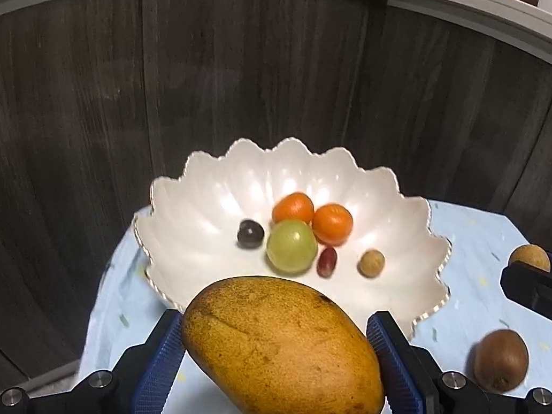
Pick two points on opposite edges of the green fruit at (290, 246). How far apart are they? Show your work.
Real size ≈ 4.6 cm
Endpoints: (268, 239), (315, 255)
Size in the image = √((315 - 268)² + (255 - 239)²) = 50 px
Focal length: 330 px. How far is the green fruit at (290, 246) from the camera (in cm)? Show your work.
Distance from the camera = focal length × real size / size in the image = 330 × 4.6 / 50 = 30.4 cm
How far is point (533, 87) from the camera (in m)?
0.351
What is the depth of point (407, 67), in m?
0.520
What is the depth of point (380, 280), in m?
0.316
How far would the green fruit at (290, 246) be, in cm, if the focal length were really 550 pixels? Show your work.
Distance from the camera = focal length × real size / size in the image = 550 × 4.6 / 50 = 50.6 cm
